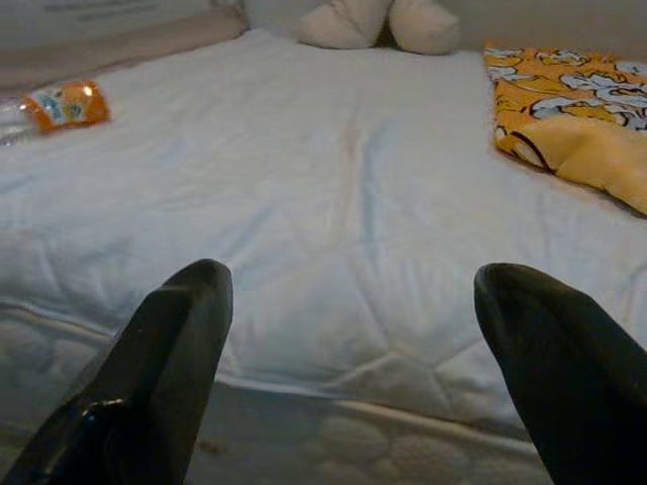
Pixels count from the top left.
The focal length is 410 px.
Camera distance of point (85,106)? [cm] 55.5 cm or so.
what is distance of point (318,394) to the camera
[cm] 32.7 cm, roughly.
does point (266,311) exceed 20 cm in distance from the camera yes
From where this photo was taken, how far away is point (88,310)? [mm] Around 366 mm.
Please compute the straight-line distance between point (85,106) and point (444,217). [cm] 49.9 cm
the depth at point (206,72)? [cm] Point (206,72) sits about 86.6 cm away.
